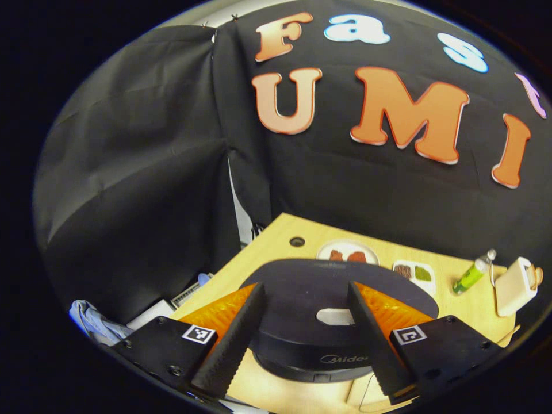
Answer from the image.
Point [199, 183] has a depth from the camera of eighty-seven centimetres.
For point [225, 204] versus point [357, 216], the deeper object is point [225, 204].
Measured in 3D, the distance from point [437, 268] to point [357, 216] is thirty-nine centimetres.
